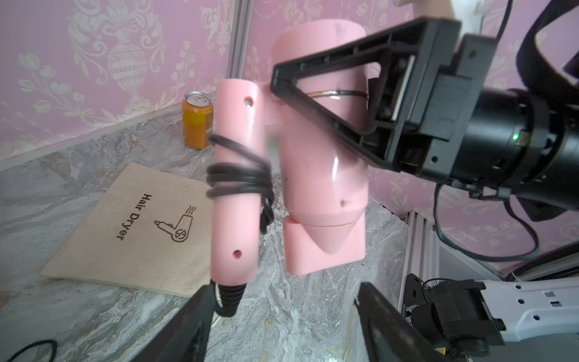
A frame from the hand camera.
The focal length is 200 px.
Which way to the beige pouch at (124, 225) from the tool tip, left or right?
left
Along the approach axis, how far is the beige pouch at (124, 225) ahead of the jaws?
21.4 cm
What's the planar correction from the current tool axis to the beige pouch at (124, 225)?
left 27.8 cm and down 13.8 cm
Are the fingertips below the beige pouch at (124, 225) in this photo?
yes
